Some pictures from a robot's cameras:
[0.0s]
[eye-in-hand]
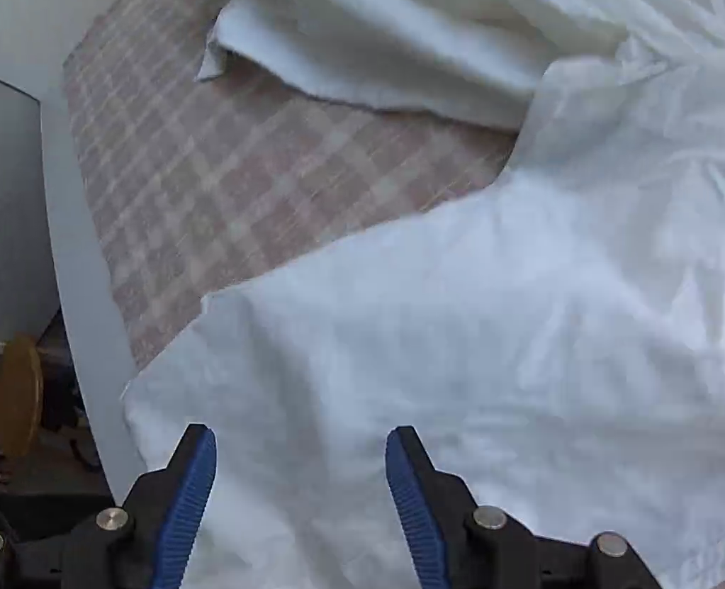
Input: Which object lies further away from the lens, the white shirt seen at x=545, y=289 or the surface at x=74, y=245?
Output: the surface at x=74, y=245
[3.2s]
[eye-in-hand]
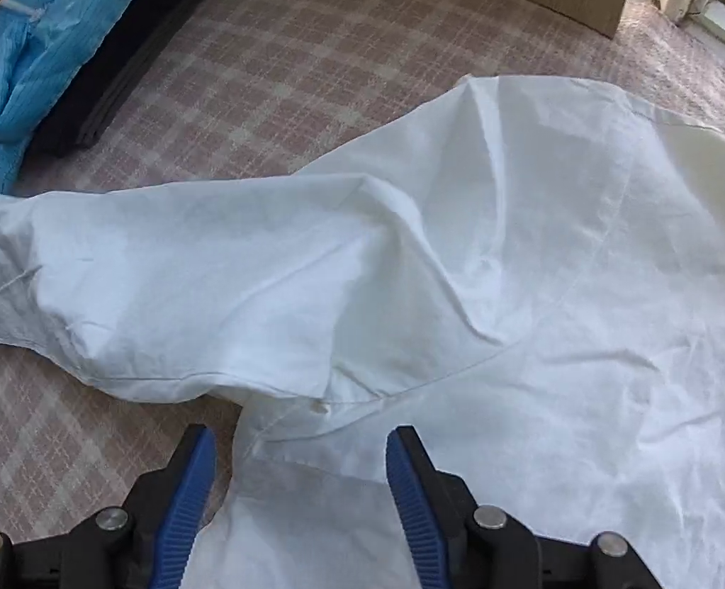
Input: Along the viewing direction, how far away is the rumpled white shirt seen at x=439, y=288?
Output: 0.148 m
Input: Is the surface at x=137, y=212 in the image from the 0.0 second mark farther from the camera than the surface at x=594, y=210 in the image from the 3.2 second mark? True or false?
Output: true
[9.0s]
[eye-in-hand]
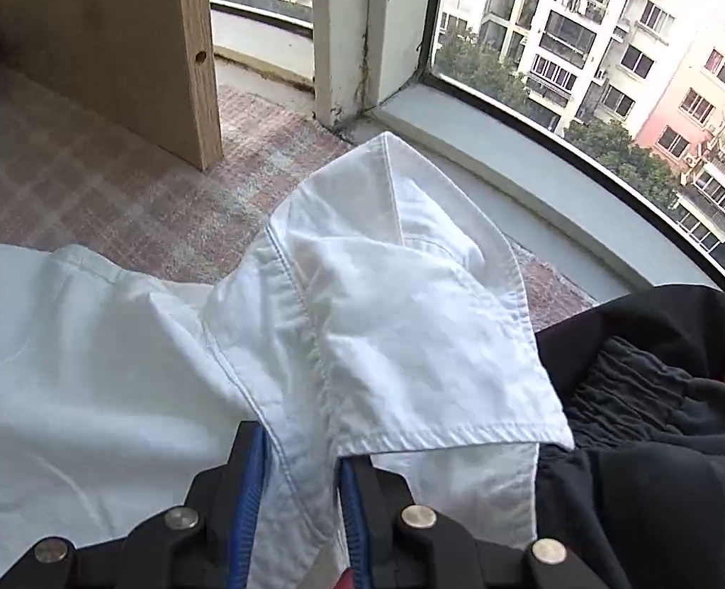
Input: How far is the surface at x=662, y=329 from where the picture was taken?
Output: 0.165 m
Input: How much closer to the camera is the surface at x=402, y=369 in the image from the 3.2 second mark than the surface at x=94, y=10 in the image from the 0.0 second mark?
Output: 0.309 m
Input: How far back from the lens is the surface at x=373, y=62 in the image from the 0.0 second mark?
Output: 0.233 m
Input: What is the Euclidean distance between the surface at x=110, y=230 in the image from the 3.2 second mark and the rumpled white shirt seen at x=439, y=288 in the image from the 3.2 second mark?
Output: 0.142 m
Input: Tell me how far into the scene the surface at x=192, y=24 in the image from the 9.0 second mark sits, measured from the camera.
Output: 0.168 m
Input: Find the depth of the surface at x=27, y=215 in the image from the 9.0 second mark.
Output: 0.216 m
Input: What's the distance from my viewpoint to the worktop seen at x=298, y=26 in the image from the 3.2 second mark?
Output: 0.258 m
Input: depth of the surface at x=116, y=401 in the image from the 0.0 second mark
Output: 0.256 m
